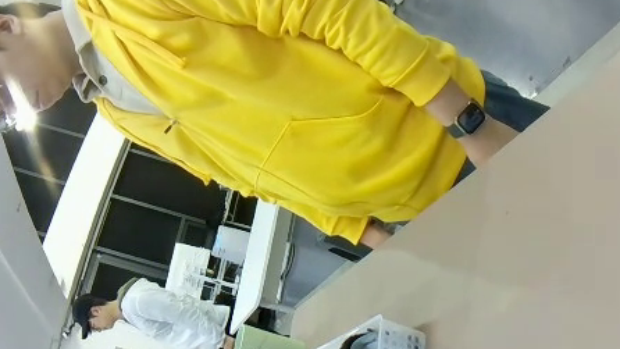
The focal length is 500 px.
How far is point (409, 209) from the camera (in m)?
0.882
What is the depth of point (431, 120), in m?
0.781
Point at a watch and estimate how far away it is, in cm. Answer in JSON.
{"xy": [471, 118], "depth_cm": 68.3}
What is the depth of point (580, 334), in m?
0.413
